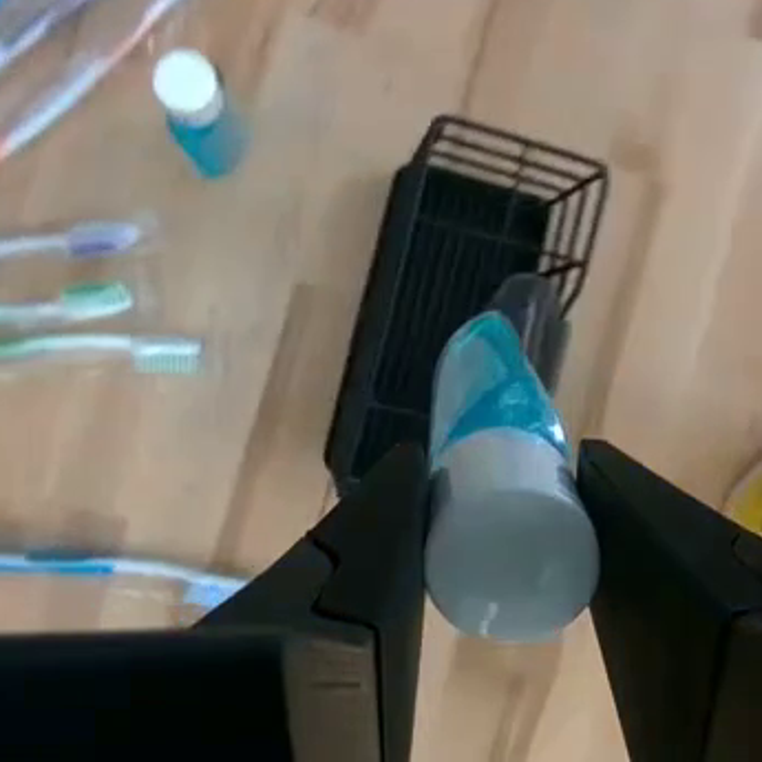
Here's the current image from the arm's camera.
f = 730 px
If the robot kept only the left half of the image, would the white cap at pixel (186, 76) still be visible?
a) no b) yes
Answer: b
To move the white cap at pixel (186, 76) farther from the middle of the picture, which way would it have to go, left or right?
a) left b) right
Answer: a
